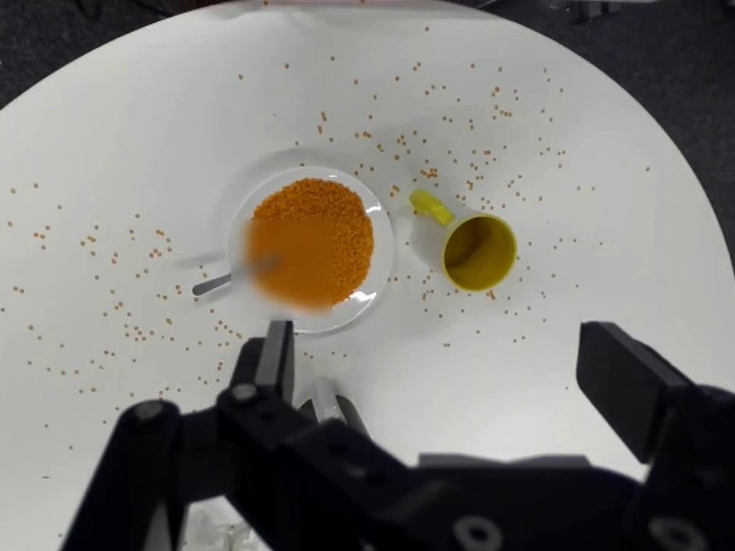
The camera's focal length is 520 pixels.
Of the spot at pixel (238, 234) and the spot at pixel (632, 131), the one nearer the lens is the spot at pixel (238, 234).
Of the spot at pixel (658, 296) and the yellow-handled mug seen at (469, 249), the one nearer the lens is the yellow-handled mug seen at (469, 249).
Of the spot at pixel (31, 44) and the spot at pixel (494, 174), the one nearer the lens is the spot at pixel (494, 174).
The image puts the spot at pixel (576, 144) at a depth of 64.5 centimeters.
